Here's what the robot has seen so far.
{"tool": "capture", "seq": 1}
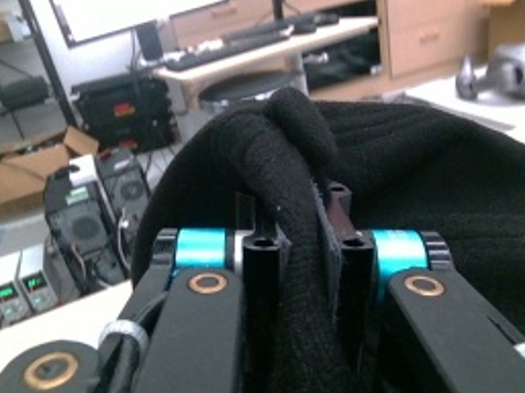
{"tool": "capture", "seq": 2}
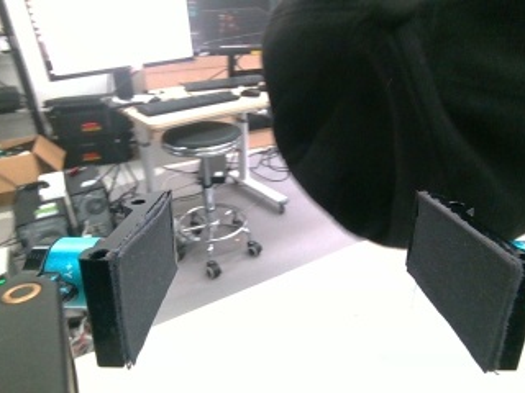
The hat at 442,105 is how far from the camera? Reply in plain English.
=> I'd say 0.18 meters.
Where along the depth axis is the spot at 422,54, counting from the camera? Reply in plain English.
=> Approximately 0.18 meters.
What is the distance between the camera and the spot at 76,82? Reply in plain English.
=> I'd say 2.56 meters.
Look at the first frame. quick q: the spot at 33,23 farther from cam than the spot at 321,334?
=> Yes
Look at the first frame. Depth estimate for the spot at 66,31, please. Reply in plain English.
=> Roughly 1.42 meters.
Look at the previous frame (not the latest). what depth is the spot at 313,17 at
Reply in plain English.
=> It's about 1.76 meters away.
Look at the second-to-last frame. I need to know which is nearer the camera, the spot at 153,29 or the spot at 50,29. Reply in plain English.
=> It looks like the spot at 153,29 is nearer.
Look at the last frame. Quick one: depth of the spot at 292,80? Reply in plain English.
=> The camera is 0.23 meters from the spot at 292,80.
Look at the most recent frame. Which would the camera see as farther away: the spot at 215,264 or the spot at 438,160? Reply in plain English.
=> It's the spot at 215,264.
